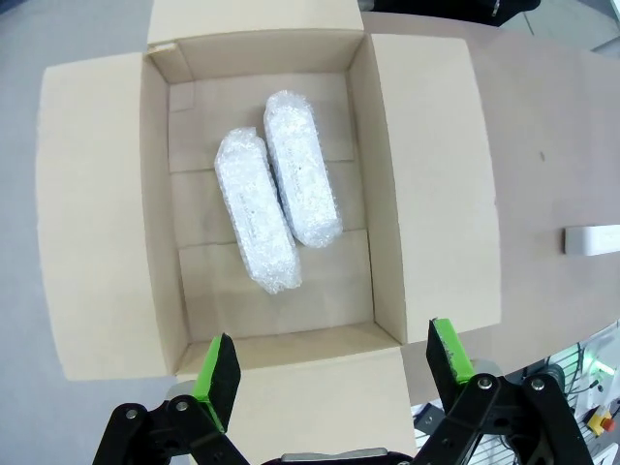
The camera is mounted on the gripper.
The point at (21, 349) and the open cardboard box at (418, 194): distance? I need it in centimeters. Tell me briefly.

Around 62.7 centimetres, point to point.

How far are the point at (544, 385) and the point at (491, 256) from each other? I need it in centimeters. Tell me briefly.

The distance is about 30.6 centimetres.

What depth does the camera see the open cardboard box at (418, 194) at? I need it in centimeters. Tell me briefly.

It's about 35.0 centimetres away.

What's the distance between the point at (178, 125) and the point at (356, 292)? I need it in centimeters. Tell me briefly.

About 31.8 centimetres, straight-line.

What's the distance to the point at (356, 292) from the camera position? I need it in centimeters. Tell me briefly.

45.2 centimetres from the camera.

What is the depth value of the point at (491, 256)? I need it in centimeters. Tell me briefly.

35.8 centimetres.

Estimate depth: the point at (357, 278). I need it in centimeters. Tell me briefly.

Looks like 45.2 centimetres.

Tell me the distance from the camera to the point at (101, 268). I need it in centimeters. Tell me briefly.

30.4 centimetres from the camera.

